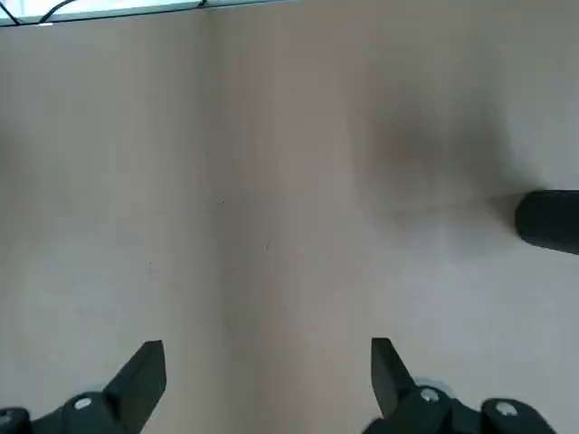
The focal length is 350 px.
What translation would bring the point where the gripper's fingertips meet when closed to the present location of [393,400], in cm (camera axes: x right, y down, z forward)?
(4.0, 0.1, -5.0)

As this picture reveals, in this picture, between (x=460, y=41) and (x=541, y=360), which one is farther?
(x=541, y=360)

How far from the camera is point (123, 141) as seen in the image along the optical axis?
21.79 inches

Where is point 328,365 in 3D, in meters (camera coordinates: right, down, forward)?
(0.065, 0.250, 0.593)

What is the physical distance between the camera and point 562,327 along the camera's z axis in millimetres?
600

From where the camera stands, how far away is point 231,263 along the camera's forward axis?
57.3 cm

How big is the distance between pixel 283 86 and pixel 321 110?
0.234 ft

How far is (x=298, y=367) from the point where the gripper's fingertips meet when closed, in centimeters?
47.9

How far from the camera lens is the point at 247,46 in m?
0.55

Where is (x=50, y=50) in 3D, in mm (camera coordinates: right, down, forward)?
(-374, -262, 541)

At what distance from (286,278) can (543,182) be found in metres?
0.46

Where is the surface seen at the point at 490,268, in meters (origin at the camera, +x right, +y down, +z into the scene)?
(0.338, 0.084, 0.588)

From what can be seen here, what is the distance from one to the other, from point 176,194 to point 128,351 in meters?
0.27

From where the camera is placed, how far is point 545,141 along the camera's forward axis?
0.57 metres

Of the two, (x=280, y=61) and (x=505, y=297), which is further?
(x=505, y=297)

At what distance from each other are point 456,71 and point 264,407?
64.1 cm

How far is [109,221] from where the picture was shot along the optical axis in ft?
1.84

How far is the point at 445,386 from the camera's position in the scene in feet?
1.97

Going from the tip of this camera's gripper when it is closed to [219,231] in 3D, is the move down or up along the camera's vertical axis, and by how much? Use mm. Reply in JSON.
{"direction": "up", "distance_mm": 34}

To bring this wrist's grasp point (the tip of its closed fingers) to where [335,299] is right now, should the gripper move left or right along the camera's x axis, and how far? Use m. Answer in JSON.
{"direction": "right", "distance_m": 0.083}

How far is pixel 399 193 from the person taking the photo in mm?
573

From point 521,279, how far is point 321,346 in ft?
1.18

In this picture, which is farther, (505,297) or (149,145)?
(505,297)

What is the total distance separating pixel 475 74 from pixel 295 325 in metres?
0.50

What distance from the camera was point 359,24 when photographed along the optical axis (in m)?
0.55
